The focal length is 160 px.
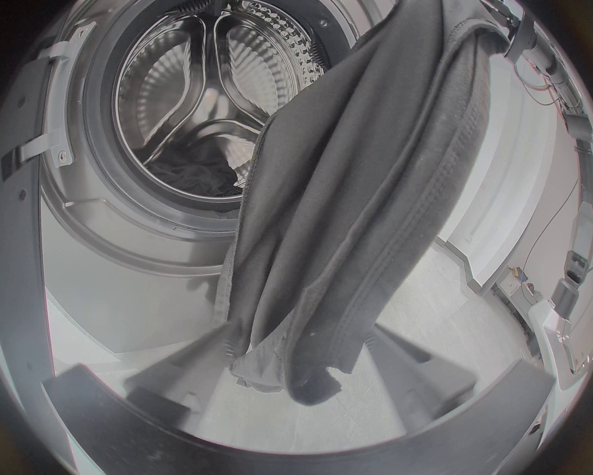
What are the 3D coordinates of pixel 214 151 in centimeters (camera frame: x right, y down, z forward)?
(-19.8, -21.0, 33.9)

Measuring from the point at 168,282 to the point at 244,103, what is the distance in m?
0.413

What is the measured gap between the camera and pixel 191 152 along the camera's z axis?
11.77 inches

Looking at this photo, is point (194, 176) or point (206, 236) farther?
point (194, 176)

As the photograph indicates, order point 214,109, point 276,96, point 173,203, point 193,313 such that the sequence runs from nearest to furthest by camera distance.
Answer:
point 173,203 < point 193,313 < point 214,109 < point 276,96

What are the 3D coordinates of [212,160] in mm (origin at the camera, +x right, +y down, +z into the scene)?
(-197, -183, 334)

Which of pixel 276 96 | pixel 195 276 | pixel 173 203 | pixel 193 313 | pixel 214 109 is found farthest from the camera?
pixel 276 96

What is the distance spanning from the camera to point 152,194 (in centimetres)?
12.9

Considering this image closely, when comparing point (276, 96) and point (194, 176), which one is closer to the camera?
point (194, 176)

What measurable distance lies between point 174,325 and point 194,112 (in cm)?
44.1

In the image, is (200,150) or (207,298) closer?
(207,298)

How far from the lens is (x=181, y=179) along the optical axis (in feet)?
0.844

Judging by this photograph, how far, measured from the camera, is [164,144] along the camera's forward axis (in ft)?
0.892

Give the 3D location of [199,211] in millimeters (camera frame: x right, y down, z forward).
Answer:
(-127, -34, 192)

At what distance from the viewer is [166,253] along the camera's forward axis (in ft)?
0.523

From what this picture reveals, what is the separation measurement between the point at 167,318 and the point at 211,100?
1.481 feet

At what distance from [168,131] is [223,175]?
0.558 feet

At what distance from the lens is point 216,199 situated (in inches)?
9.09

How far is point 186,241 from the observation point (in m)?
0.169

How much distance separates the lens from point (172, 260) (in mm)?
169

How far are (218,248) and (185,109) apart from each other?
32.3cm

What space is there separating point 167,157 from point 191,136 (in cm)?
7.5

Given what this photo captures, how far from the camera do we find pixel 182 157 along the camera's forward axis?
0.286m
